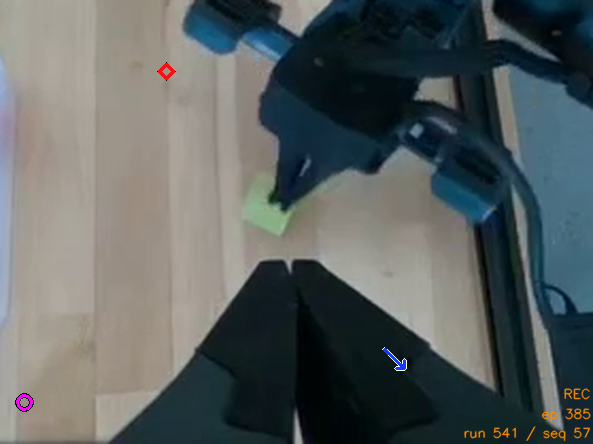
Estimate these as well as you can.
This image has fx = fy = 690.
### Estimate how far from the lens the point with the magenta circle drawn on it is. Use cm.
40.8 cm

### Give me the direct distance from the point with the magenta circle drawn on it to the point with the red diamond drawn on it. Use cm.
23.2 cm

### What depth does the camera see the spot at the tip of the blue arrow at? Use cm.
7.2 cm

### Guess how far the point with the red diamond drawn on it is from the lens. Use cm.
45.7 cm

